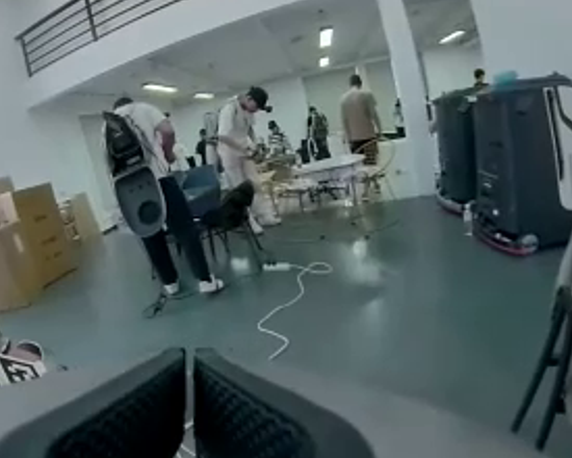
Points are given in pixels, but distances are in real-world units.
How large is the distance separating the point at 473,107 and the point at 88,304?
343.3 centimetres

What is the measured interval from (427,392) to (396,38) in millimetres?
3366

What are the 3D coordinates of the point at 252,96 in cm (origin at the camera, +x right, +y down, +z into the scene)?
(-28.2, -128.3, 289.6)

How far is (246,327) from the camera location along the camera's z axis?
1852 millimetres

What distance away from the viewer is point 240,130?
2908 millimetres

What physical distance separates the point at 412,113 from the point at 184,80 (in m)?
3.560

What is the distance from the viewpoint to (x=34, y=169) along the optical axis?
3.561 metres

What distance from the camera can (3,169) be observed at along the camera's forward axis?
120.81 inches

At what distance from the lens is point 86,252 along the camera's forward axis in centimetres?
361.2

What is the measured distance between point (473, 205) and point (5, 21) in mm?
6279

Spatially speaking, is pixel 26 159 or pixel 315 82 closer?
pixel 26 159

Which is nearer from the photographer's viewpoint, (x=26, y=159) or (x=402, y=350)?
(x=402, y=350)

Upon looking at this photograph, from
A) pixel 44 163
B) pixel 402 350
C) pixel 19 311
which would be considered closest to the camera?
pixel 402 350

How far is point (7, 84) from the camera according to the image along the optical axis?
3.020 metres

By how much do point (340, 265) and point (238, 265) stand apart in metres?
0.866

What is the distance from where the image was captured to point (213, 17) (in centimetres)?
311.2

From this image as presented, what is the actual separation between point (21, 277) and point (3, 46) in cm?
361.8

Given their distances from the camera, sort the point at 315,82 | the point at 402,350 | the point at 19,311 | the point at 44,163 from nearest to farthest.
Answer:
the point at 402,350, the point at 19,311, the point at 44,163, the point at 315,82

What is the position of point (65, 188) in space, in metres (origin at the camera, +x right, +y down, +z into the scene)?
(-3.466, -0.612, 4.120)

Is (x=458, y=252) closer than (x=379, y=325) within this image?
No

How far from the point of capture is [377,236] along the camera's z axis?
2.929 meters

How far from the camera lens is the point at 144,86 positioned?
451.7 centimetres

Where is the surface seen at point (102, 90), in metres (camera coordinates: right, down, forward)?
(-2.881, -2.271, 4.174)
